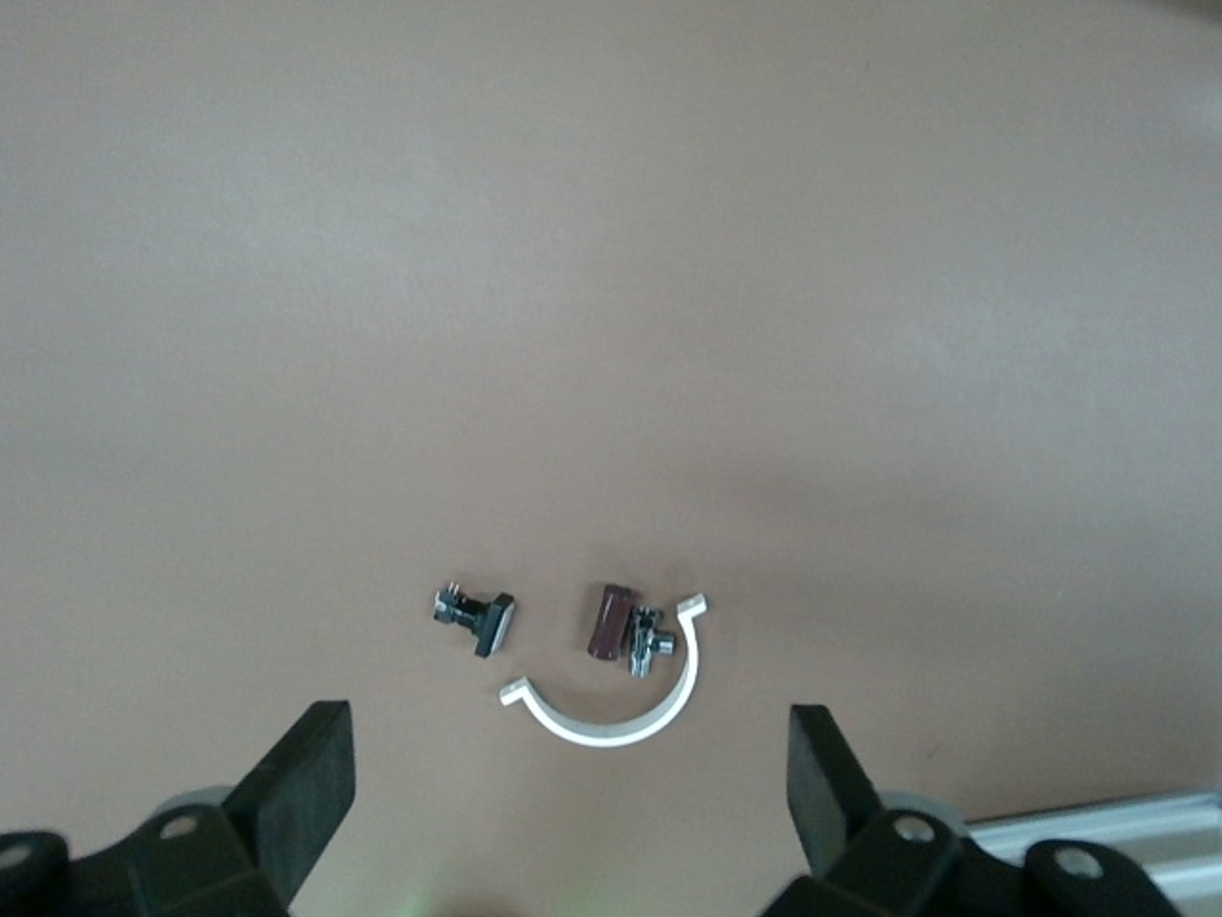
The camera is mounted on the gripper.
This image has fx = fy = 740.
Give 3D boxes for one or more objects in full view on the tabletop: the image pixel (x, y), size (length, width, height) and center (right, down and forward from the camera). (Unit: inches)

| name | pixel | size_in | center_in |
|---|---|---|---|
| black metal connector | [487, 623] | [2.7, 2.1, 1.0] | [-4.8, 5.5, 25.4] |

